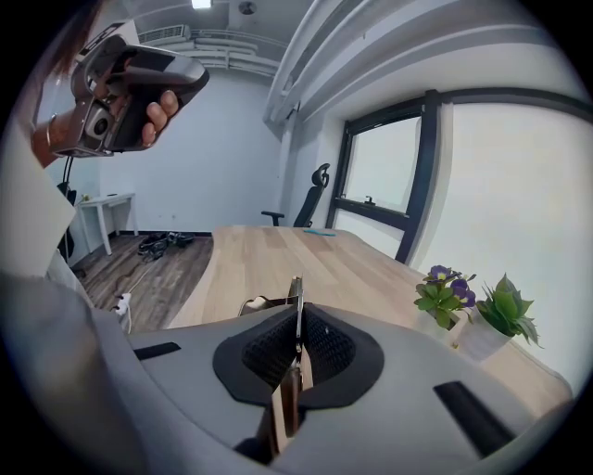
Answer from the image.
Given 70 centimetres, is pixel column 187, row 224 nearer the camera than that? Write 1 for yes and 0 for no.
0
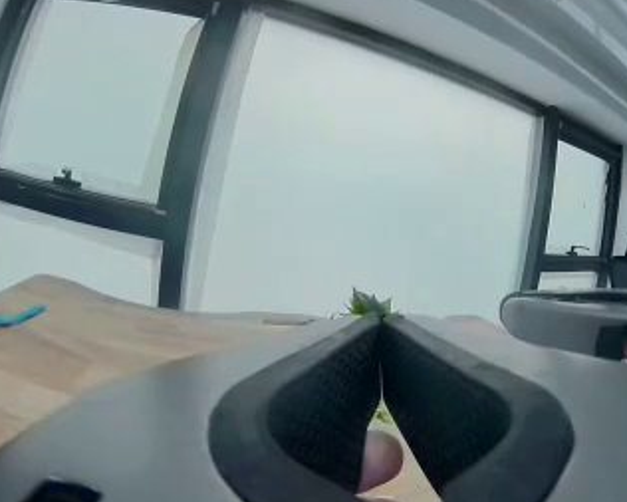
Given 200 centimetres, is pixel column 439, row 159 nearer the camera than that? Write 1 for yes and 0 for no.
1
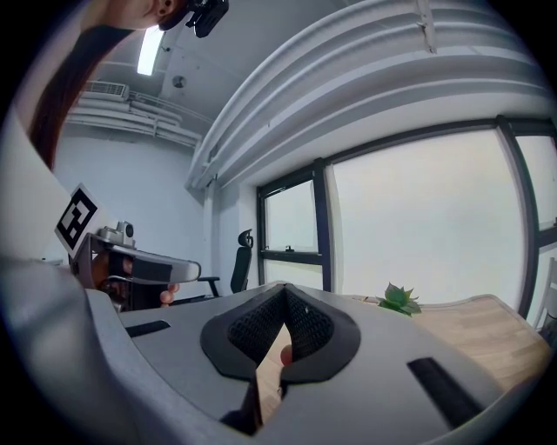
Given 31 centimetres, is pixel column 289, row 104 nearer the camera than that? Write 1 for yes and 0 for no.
0
